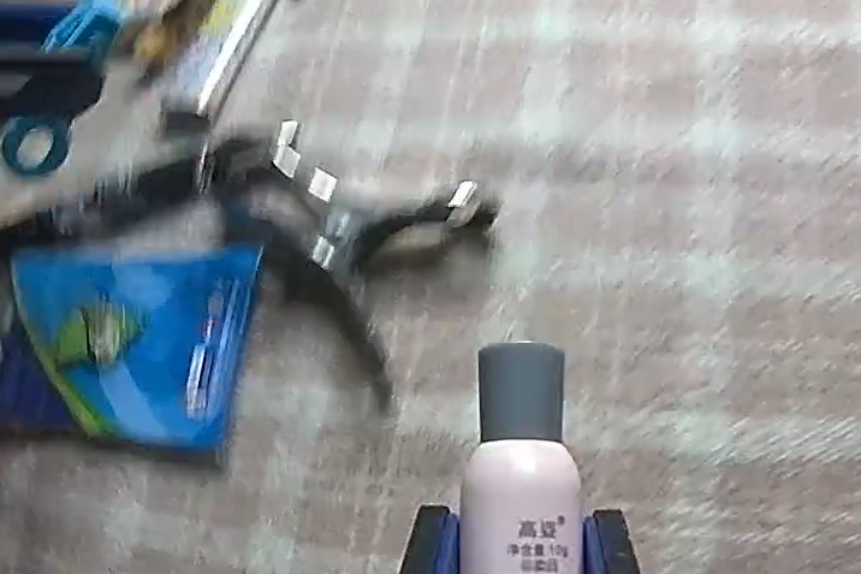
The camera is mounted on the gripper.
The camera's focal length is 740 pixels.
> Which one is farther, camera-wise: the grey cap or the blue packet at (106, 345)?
The blue packet.
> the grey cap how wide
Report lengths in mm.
14 mm.
